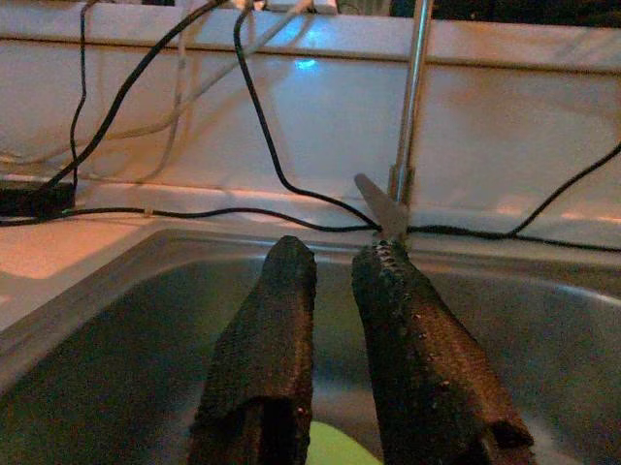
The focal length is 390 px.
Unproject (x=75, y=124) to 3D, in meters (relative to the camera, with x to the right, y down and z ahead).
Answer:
(-0.259, -0.115, 0.430)

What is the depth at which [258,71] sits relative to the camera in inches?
15.82

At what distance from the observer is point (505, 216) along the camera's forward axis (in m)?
0.430

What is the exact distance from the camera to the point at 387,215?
1.209ft

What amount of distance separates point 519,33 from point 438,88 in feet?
0.281

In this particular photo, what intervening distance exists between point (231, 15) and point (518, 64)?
0.287 meters

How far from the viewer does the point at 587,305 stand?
332mm

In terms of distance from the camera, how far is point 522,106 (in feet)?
1.291

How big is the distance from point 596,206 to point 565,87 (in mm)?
138

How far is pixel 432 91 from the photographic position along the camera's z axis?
398 mm

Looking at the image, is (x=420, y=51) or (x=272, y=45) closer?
(x=420, y=51)

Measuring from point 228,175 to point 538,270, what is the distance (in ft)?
1.111

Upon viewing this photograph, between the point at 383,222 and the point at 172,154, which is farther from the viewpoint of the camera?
the point at 172,154

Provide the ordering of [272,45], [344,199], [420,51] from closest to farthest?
[420,51] → [272,45] → [344,199]

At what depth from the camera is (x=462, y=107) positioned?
400 millimetres

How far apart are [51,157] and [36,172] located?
1.16 inches

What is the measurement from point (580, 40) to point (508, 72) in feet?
0.210

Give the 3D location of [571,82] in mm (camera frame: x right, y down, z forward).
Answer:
(264, -145, 382)

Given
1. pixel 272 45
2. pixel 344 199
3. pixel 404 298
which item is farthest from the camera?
pixel 344 199

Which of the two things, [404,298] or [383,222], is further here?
[383,222]

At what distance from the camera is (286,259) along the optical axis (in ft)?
0.282

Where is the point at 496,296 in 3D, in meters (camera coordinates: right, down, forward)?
(0.176, 0.065, 0.359)

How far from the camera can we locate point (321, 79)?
40.1 cm
